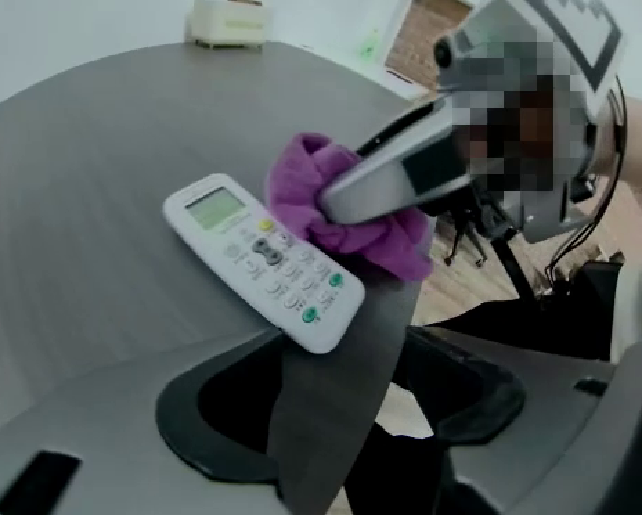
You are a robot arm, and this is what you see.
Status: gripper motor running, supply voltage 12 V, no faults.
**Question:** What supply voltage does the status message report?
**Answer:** The reported supply voltage is 12 V.

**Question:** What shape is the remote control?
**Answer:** A long rectangle with rounded corners

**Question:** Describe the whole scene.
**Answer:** A white remote control with a small screen lies on a dark grey table, next to a crumpled purple cloth. A second gripper reaches in from the right and touches the cloth, while the jaws of the camera's own gripper show at the bottom. A pale box-like object sits at the far edge of the table, and a light wooden floor is visible beyond.

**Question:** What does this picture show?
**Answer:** It shows a gripper handling a purple cloth beside a white remote control on a grey table.

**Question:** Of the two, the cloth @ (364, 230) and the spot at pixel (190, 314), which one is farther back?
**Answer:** The cloth @ (364, 230), it's more distant.

